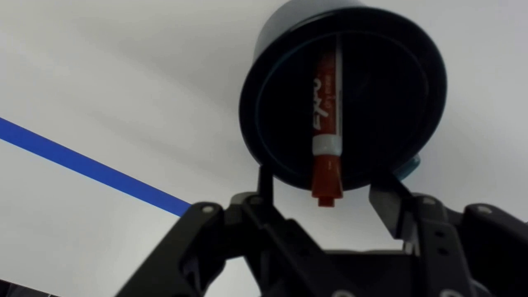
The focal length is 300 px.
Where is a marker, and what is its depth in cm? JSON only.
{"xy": [327, 119], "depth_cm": 15.7}
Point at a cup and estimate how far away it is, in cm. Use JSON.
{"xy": [436, 88], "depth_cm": 14.4}
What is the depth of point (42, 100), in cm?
24.5
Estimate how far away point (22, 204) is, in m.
0.312
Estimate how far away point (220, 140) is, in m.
0.266
